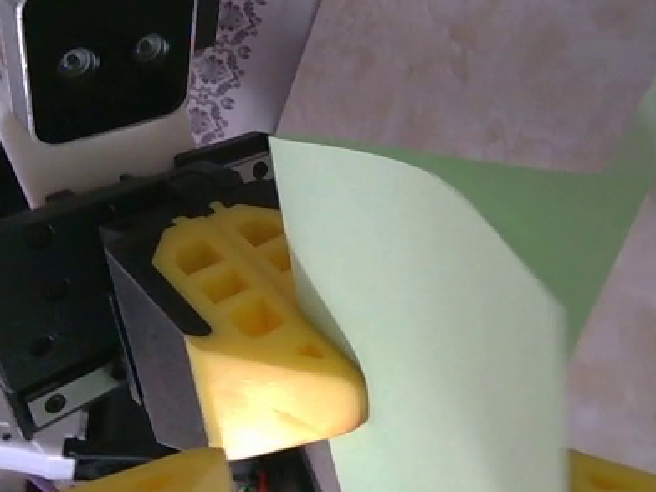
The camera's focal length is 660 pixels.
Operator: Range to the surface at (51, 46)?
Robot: 15.2 cm.
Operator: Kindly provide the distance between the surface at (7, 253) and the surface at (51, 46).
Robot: 5.0 cm.
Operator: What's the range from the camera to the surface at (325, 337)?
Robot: 14.7 cm.
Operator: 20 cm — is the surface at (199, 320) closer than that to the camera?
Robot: Yes.
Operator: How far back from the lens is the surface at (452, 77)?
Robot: 40.0 cm.
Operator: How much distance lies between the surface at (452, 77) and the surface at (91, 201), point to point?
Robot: 28.1 cm.
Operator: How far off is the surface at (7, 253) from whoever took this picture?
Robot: 16.2 cm.
